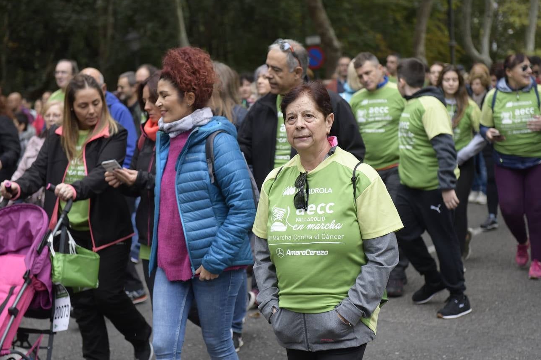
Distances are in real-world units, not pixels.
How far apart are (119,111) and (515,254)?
469 cm

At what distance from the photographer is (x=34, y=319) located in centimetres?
700

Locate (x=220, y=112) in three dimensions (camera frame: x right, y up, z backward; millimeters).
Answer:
(-368, 500, -5409)

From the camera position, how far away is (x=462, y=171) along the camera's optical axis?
7.55 m

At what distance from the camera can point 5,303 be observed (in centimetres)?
413

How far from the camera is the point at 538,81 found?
965cm

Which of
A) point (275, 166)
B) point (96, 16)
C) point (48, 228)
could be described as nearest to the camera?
point (48, 228)

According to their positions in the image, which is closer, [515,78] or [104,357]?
[104,357]

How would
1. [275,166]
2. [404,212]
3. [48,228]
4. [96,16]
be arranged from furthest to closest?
[96,16]
[404,212]
[275,166]
[48,228]

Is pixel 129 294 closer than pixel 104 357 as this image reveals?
No

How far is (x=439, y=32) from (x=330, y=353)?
1261 inches

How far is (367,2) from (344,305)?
28520mm

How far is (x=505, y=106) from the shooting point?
279 inches

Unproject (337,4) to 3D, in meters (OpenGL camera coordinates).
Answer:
(2.66, 6.96, -29.02)

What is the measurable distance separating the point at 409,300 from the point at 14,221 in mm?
3722

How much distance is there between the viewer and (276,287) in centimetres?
334

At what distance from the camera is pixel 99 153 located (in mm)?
4979

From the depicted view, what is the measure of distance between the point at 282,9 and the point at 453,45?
6.79 metres

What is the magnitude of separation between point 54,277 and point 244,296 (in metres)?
1.64

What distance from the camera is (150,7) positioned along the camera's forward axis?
27126mm

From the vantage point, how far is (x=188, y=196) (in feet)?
12.9

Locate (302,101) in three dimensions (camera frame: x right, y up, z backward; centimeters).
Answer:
(15, 36, -331)
